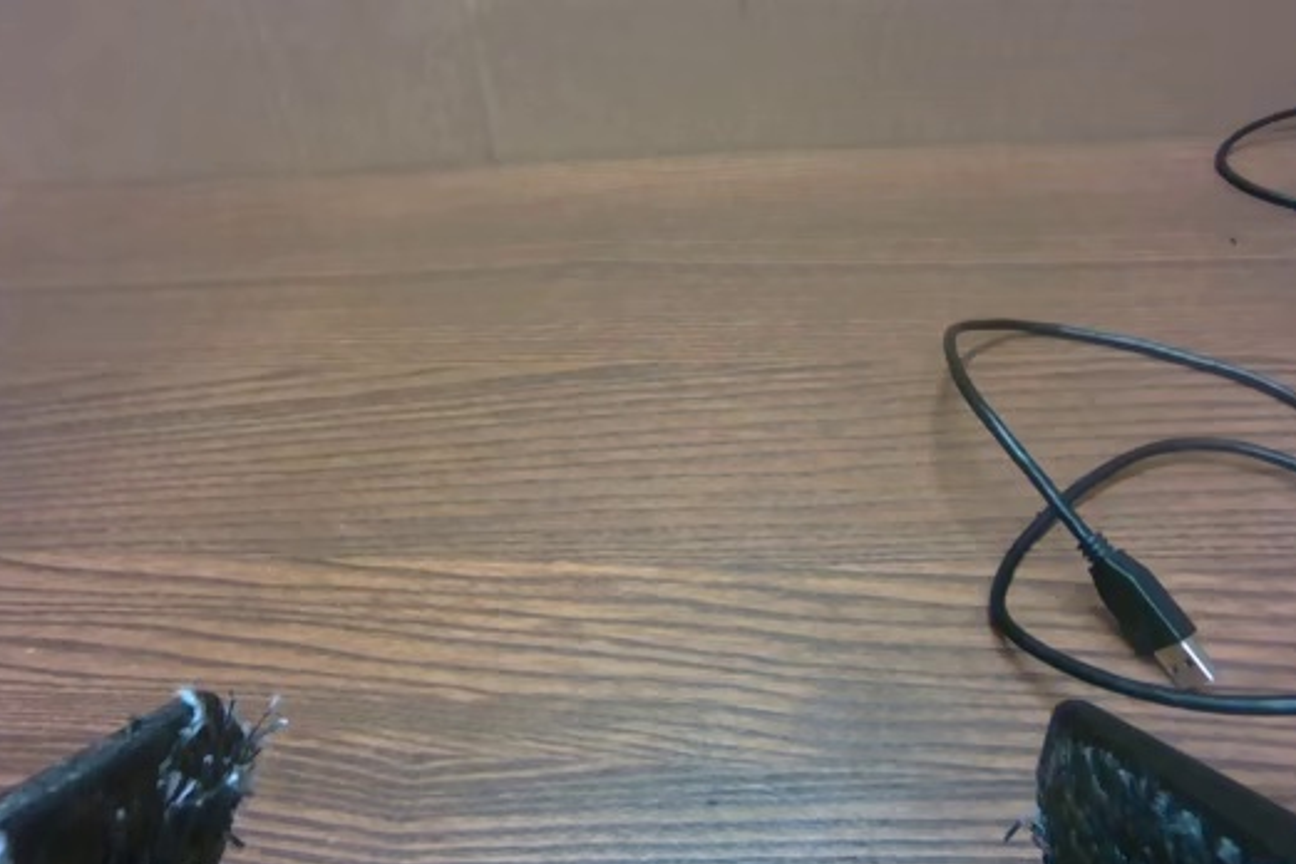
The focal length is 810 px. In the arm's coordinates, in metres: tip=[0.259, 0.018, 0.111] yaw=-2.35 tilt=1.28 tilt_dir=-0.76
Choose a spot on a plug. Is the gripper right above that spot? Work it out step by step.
Plug: pixel (1158, 629)
Spot straight below the gripper: below the picture
Error right in the picture ≈ 0.138 m
Error up in the picture ≈ 0.092 m
Picture right, in the arm's axes = (cos(yaw), sin(yaw)) = (cos(-2.35), sin(-2.35)) = (-0.703, -0.711)
Picture up, in the arm's axes = (-sin(yaw), cos(yaw)) = (0.711, -0.703)
Move = error right × picture right + error up × picture up = 0.138 × (-0.703, -0.711) + 0.092 × (0.711, -0.703) = (-0.032, -0.163) m
Target = tip + move = (0.259, 0.018) + (-0.032, -0.163) = (0.227, -0.145) m
Length of the move = √((-0.032)² + (-0.163)²) = 0.166 m
Lined up (within 0.02 m)? 0.166 ≥ 0.02, so no
